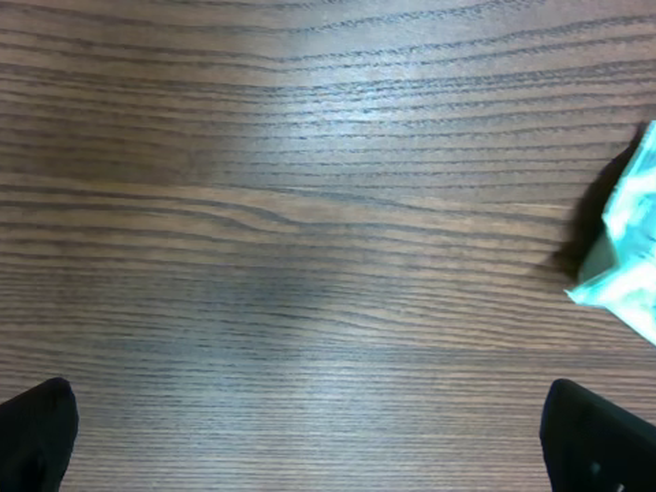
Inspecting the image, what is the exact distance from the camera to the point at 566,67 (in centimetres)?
19.0

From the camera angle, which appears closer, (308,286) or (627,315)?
(308,286)

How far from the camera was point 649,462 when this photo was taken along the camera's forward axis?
0.212ft

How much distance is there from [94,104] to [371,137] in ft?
0.360

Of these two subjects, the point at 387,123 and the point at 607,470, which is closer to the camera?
the point at 607,470

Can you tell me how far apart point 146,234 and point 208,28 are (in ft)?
0.280

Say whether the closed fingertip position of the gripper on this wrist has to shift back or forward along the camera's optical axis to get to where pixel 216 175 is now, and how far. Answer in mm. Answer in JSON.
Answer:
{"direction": "forward", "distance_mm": 85}

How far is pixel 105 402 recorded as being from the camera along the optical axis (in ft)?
0.669

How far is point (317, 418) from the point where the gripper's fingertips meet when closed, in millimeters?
140

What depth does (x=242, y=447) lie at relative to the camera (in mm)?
223

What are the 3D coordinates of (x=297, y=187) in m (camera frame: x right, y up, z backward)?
(-0.013, 0.025, -0.187)

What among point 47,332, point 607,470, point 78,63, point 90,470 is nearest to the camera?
point 607,470

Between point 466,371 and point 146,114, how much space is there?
0.191m

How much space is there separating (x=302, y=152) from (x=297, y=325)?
0.079m

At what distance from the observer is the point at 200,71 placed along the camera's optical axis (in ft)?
0.551

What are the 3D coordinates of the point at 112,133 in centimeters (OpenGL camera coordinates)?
(-8.5, 4.4, -16.9)

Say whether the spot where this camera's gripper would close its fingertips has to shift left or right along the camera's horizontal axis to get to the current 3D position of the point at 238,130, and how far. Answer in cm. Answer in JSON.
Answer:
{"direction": "left", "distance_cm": 2.9}

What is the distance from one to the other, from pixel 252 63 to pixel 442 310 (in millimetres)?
139

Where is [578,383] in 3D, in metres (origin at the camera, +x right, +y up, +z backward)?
(0.133, -0.073, -0.242)

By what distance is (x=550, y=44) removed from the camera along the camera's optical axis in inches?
7.31

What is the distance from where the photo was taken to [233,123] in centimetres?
17.5

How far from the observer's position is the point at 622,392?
9.79 inches

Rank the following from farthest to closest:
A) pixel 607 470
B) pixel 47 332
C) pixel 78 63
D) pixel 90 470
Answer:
pixel 90 470 → pixel 47 332 → pixel 78 63 → pixel 607 470

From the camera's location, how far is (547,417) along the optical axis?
0.287 ft

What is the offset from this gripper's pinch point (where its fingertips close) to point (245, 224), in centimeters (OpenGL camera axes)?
(-2.9, 4.3, -9.3)

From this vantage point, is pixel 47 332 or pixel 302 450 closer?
pixel 47 332

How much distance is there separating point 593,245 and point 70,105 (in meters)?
0.237
